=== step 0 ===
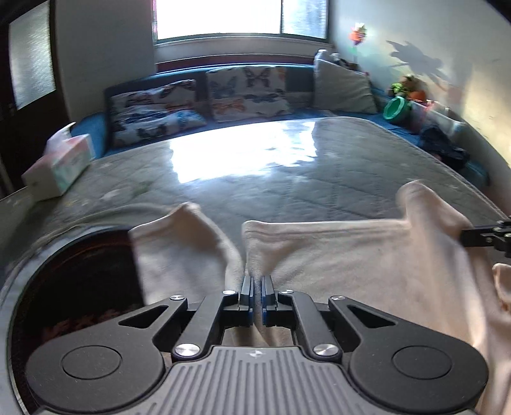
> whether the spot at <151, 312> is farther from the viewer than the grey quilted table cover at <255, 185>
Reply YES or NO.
NO
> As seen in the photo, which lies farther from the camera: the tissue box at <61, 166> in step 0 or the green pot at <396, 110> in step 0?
green pot
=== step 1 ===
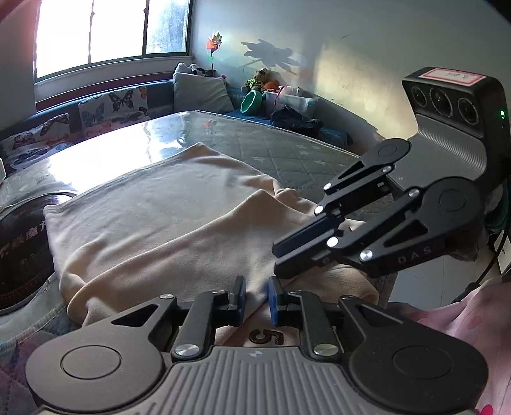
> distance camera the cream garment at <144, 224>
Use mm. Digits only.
232
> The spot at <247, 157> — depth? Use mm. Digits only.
406
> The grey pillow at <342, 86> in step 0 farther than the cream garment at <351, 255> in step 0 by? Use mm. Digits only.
1545
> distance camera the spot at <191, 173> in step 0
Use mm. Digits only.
312
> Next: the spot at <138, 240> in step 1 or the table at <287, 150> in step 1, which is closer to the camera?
spot at <138, 240> in step 1
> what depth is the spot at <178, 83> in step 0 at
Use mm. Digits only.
1388
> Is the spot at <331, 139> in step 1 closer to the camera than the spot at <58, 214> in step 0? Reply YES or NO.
NO
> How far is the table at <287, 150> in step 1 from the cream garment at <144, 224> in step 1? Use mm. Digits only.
323
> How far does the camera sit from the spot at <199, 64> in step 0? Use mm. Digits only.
1685
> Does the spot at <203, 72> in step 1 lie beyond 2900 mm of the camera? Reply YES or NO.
NO
